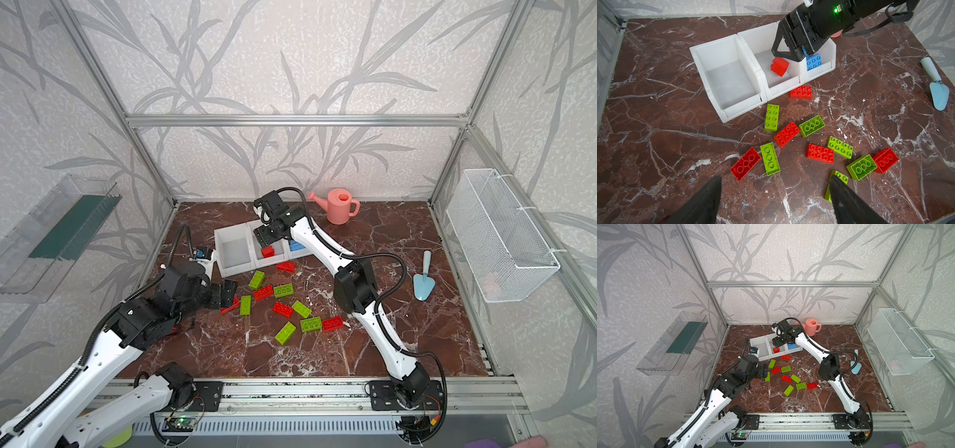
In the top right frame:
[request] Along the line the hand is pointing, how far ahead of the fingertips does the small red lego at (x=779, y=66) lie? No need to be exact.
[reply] The small red lego at (x=779, y=66): 31 cm.
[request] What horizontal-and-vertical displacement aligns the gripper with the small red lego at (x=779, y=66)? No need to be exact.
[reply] 2 cm right and 3 cm up to line up with the small red lego at (x=779, y=66).
